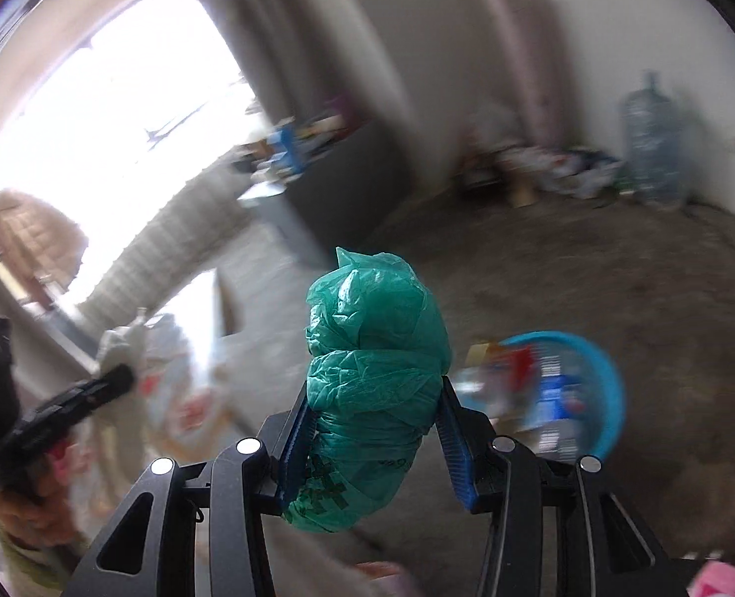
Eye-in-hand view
Estimate the distance between the camera and the wadded green plastic bag. Answer in inches. Answer in JSON.
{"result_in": 3.6}
Please report the distance between the lens and the point at (x=175, y=474). Answer in inches. Answer in JSON.
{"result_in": 2.4}
